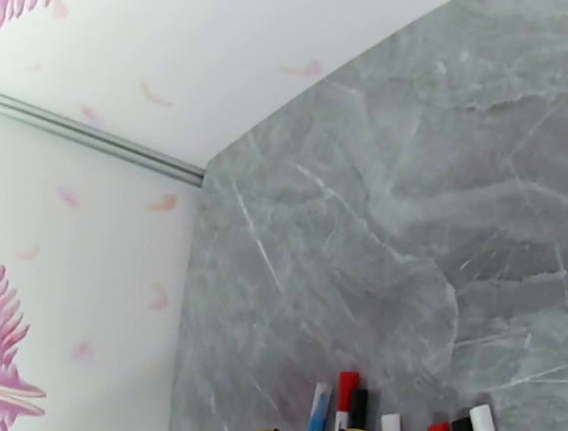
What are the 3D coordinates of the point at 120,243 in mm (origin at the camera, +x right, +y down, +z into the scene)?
(-317, 52, 771)

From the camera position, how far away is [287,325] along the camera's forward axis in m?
0.479

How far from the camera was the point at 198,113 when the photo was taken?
70.4 cm

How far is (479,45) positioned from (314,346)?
1.165 feet

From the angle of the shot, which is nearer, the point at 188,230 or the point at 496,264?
the point at 496,264

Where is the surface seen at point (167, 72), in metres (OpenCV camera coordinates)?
(-0.181, -0.221, 0.604)

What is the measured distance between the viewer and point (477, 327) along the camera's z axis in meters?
0.286

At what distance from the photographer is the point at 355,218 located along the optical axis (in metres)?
0.439

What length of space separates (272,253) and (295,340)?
135mm

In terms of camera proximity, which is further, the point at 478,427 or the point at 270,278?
the point at 270,278

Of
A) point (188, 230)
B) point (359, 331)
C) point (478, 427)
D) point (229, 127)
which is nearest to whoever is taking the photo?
point (478, 427)

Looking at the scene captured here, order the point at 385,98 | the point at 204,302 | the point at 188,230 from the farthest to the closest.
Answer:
the point at 188,230 → the point at 204,302 → the point at 385,98

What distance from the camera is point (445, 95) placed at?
1.251 feet

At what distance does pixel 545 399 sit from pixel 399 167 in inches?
10.26

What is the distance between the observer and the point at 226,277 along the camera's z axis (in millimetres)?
641

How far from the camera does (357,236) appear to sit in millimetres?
429

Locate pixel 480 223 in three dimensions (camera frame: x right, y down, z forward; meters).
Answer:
(0.157, 0.005, 0.313)

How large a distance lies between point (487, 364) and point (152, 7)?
540mm

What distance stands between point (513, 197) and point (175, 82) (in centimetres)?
52.0

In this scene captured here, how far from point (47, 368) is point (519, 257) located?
737mm

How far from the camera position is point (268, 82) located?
61.1 cm

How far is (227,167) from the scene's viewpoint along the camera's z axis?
0.762m

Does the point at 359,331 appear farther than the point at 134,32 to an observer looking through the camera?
No
